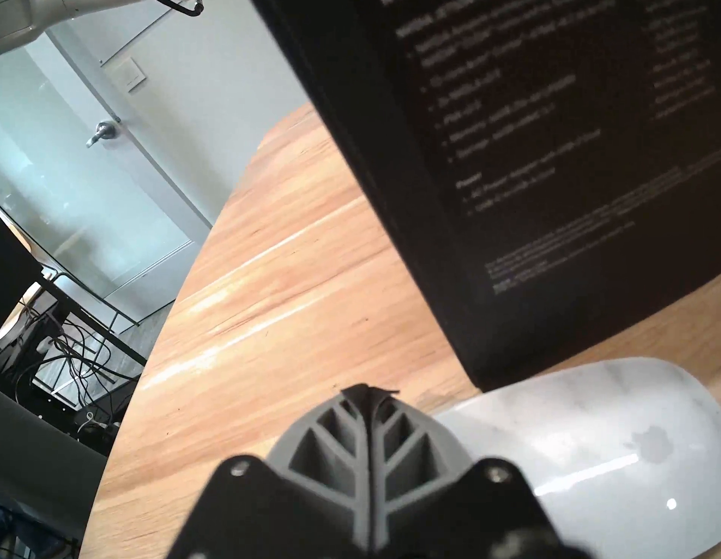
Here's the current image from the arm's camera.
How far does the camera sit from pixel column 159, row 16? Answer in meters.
Looks like 1.523 meters.
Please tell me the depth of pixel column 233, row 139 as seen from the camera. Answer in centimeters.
Estimated at 192.1 centimeters.
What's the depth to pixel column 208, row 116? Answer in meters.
Pixel column 208, row 116 sits about 1.829 meters away.
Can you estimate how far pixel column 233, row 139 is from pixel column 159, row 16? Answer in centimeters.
It comes to 68.1 centimeters.
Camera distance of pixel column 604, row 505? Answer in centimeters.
Pixel column 604, row 505 sits about 7.3 centimeters away.
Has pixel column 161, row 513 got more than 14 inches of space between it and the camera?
No.
